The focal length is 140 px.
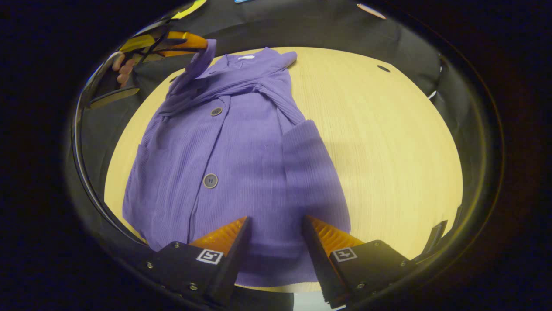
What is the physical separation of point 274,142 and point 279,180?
0.176ft

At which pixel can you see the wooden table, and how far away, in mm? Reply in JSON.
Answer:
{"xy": [388, 142], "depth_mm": 161}

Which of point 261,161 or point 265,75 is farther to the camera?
point 265,75

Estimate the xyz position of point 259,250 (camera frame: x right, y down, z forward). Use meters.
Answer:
(-0.017, 0.113, 0.115)

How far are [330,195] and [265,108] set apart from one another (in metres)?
0.16

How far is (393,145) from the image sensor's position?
158 millimetres

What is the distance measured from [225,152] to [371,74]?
44.3 centimetres

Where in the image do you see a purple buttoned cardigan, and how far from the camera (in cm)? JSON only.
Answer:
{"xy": [240, 151], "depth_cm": 17.3}

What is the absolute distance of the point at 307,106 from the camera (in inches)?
8.04

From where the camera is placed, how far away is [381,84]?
0.787 ft

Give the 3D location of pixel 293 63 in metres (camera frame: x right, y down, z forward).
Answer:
(0.046, -0.282, 0.297)

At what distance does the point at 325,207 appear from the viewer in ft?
0.39

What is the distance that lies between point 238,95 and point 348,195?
248 mm

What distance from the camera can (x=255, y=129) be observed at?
0.611ft

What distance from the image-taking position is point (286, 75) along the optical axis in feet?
0.76

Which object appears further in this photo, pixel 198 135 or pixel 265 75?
pixel 265 75

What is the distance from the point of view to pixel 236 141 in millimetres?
181

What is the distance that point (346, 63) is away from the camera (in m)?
0.30

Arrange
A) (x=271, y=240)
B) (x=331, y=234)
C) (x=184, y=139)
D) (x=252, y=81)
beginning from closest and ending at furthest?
(x=331, y=234) → (x=271, y=240) → (x=184, y=139) → (x=252, y=81)
